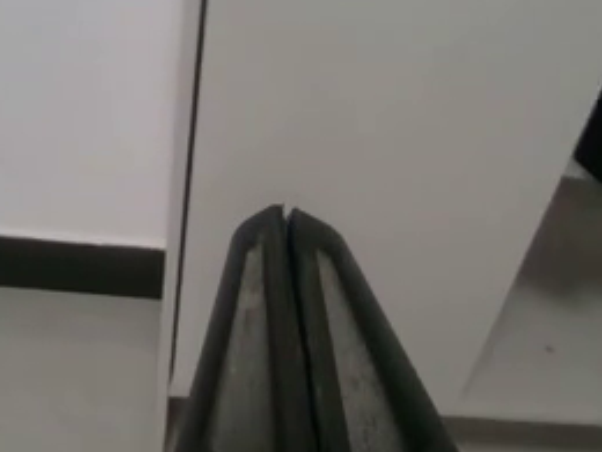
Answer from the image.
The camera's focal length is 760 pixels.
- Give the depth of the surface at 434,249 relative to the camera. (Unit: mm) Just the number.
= 452
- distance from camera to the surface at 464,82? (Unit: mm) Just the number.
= 387
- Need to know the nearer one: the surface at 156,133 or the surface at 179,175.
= surface at 179,175
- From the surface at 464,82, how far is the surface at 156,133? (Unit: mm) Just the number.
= 328
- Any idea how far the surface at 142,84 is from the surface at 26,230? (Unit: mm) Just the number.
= 187
